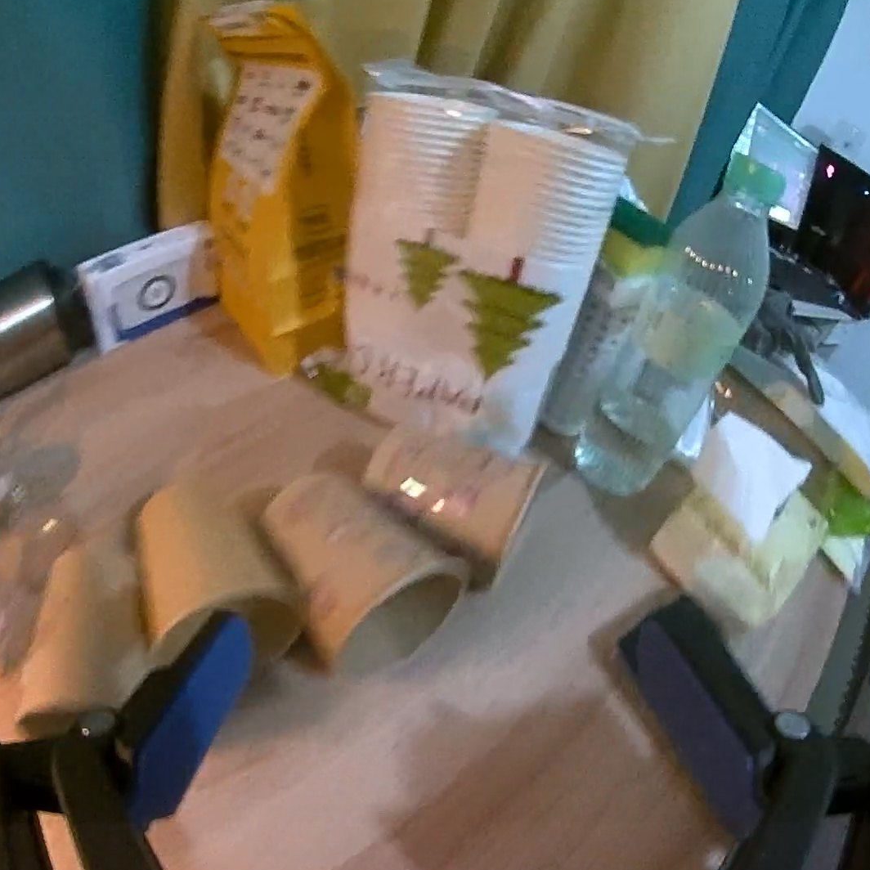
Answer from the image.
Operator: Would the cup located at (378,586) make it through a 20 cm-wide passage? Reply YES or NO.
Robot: YES
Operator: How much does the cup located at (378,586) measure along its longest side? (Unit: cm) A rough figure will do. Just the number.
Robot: 10
